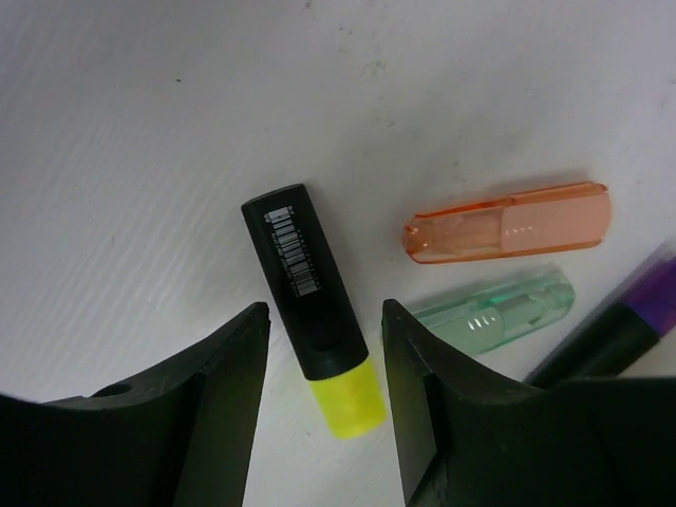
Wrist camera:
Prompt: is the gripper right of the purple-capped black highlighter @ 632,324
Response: No

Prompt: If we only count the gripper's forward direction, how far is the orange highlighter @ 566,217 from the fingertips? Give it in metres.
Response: 0.034 metres

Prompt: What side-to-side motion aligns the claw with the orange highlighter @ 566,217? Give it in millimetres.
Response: 94 millimetres to the right

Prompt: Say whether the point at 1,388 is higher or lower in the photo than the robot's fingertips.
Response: Lower

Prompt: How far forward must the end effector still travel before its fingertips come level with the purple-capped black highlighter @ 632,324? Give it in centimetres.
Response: 1.3 centimetres

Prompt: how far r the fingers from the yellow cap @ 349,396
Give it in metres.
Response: 0.041 metres

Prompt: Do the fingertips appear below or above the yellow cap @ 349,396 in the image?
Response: Above

